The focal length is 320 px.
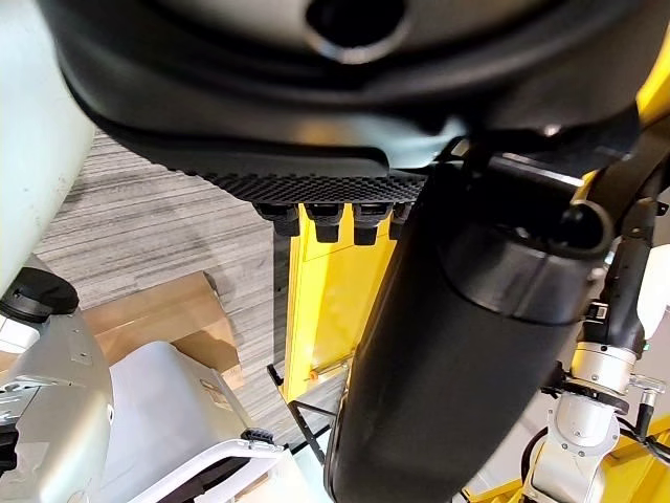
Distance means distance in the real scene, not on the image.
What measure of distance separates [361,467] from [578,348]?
1.043ft

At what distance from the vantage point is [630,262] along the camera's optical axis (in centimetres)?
29.3

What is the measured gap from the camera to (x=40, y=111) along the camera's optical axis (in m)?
0.11

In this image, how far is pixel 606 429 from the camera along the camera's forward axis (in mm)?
285

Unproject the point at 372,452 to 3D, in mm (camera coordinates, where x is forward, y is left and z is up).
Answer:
(73, -5, -43)

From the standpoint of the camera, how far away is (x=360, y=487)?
0.08 meters

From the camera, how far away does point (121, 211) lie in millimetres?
675

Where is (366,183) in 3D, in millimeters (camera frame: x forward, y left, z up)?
(77, -4, 20)

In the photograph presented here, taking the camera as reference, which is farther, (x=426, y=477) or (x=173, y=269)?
(x=173, y=269)

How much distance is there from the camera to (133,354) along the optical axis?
0.74 m

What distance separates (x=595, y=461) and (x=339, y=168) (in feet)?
1.24

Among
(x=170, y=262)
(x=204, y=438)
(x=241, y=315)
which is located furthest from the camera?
(x=241, y=315)

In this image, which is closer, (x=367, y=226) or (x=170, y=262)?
(x=367, y=226)

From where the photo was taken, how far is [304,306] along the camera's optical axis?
1.00 m

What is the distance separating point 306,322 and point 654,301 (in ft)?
2.98

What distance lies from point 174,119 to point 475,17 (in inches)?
1.70

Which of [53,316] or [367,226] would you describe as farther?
[53,316]

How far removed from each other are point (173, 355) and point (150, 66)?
2.705 feet

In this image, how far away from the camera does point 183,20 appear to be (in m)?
0.04

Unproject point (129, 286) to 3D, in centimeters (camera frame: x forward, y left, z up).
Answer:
(80.8, 56.1, -5.3)

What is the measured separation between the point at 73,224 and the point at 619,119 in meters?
0.85

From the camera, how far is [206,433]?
1.963 feet

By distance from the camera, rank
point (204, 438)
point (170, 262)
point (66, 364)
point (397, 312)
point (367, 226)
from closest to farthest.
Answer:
point (397, 312)
point (367, 226)
point (66, 364)
point (204, 438)
point (170, 262)
